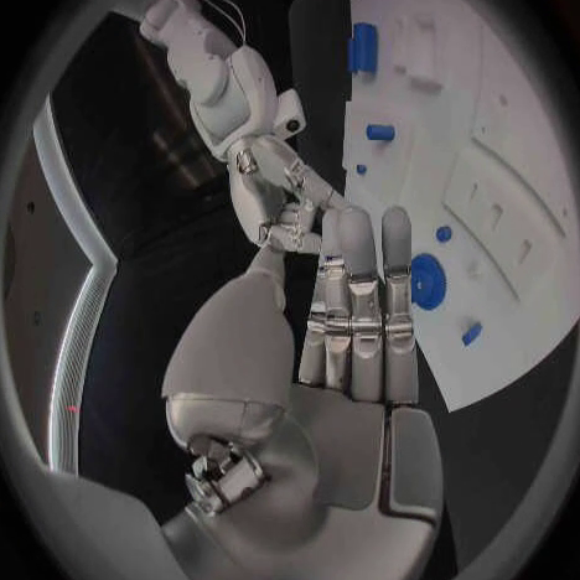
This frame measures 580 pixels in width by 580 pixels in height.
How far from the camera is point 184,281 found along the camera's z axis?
0.99 metres

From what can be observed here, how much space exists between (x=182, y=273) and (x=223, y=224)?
0.45 m

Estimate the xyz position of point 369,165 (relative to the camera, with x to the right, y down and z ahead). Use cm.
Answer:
(12.1, -15.3, 21.8)

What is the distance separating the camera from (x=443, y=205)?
0.13 meters

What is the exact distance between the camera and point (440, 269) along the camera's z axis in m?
0.15

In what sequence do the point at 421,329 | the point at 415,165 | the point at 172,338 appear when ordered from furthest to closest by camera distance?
the point at 172,338
the point at 421,329
the point at 415,165

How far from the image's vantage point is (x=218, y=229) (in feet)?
4.06

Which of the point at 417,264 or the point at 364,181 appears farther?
the point at 364,181

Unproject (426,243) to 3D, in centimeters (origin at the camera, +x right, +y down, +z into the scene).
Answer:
(17.3, -4.7, 17.1)

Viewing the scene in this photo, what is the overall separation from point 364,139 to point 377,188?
65 mm

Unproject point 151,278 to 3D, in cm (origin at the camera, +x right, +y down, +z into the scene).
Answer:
(-107.2, -7.2, 106.9)

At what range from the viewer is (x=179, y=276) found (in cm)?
102.0

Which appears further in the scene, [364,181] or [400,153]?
[364,181]

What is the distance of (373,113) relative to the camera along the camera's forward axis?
0.550ft

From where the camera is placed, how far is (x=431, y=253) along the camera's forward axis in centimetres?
16.7

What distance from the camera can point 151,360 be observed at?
70.6 cm

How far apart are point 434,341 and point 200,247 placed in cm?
134.2

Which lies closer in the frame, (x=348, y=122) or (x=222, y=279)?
(x=348, y=122)

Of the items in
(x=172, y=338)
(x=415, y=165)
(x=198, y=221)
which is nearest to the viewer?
(x=415, y=165)

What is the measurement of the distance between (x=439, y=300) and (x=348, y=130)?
0.25 meters

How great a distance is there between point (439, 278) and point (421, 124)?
144 millimetres

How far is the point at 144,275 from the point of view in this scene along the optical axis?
3.619ft

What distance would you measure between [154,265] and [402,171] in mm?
1601
